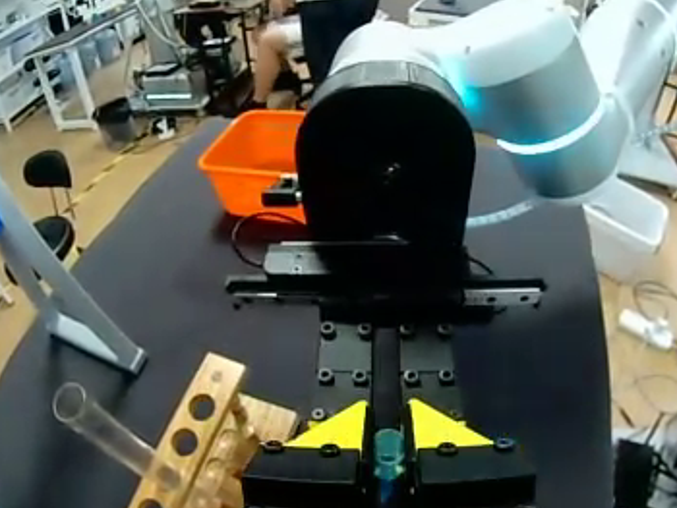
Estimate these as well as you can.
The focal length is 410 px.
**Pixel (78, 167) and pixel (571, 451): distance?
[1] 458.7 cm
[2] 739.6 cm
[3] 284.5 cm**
3

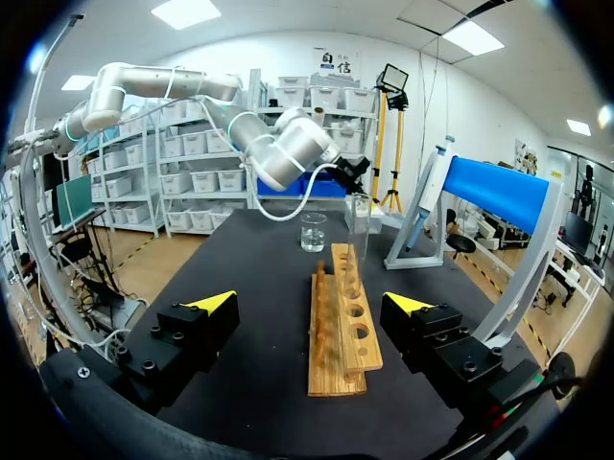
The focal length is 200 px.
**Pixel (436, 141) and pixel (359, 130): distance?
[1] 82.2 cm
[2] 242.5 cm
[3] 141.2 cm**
3

